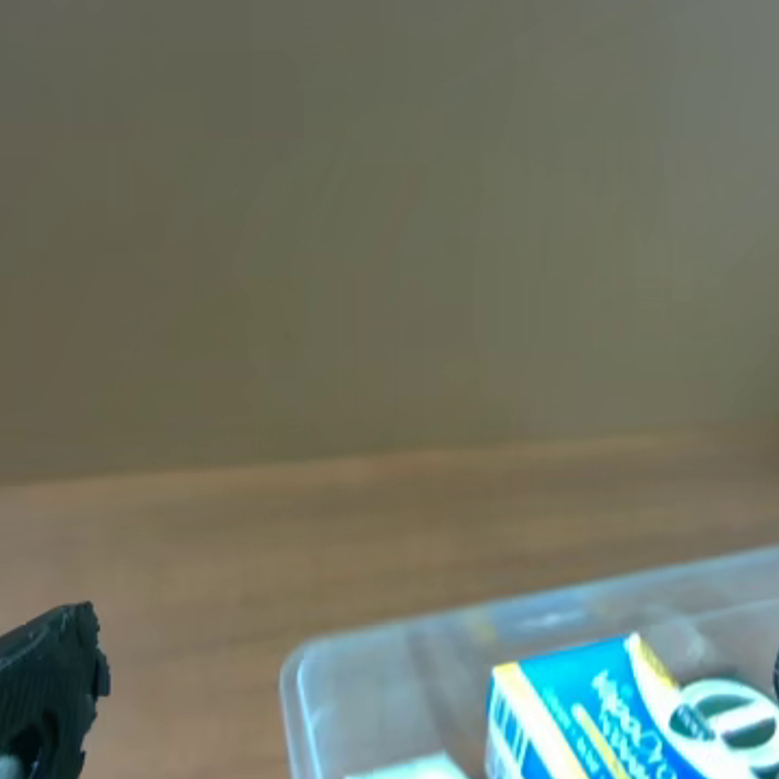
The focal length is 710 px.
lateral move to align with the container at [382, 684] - 0.03 m to the left
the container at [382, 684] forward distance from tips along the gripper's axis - 0.15 m
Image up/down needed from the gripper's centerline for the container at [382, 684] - down
